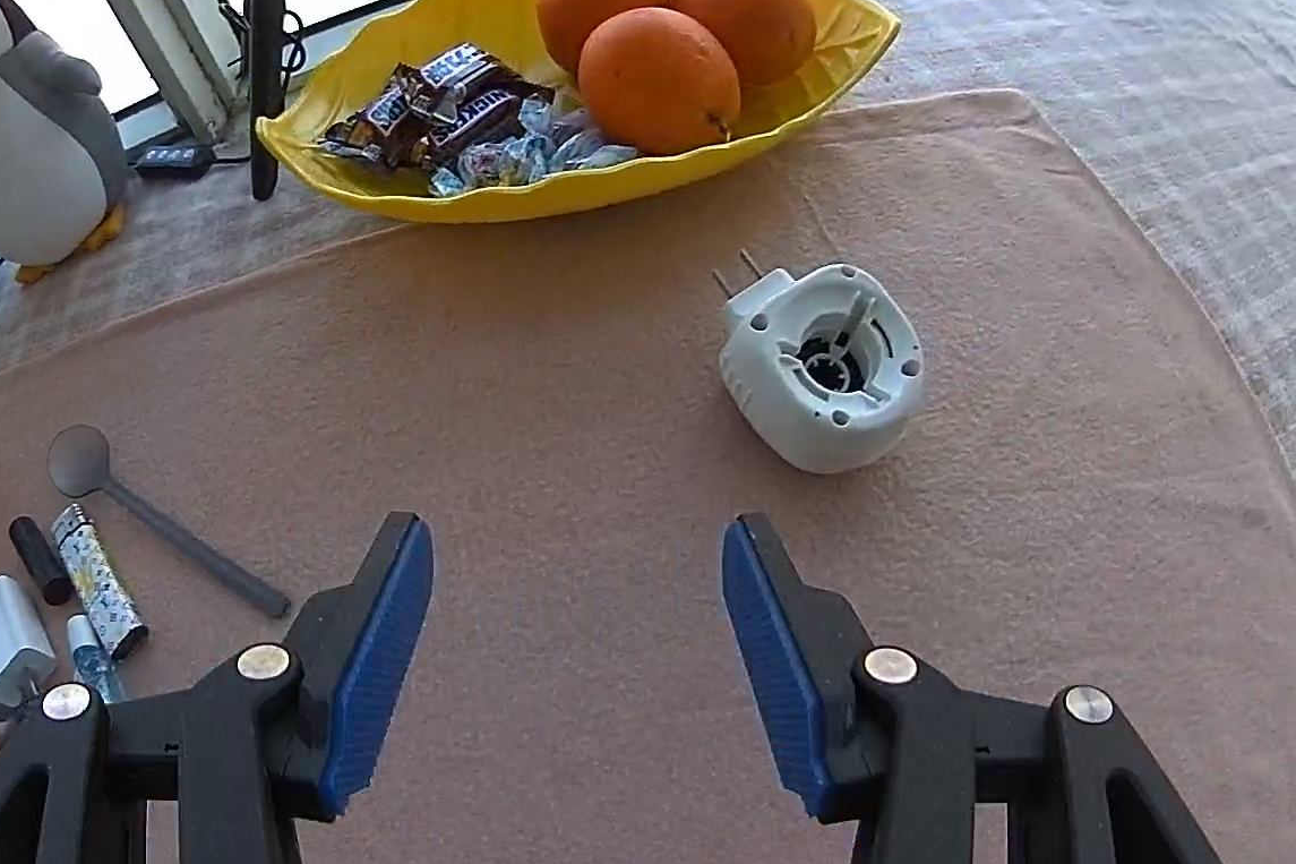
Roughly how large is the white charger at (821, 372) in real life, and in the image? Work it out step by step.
Real span: about 6.1 cm
Endpoints: (815, 270), (827, 473)
Span in pixels = sqrt((827 - 815)^2 + (473 - 270)^2) = 203 px
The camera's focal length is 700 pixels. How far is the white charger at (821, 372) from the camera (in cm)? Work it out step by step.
Depth = focal length * real span / span in pixels = 700 * 6.1 / 203 = 21.0 cm
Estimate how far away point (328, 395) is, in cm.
27.4
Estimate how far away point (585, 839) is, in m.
0.167
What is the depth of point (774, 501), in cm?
21.8
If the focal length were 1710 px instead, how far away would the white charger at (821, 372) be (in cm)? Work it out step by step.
Depth = focal length * real span / span in pixels = 1710 * 6.1 / 203 = 51.4 cm
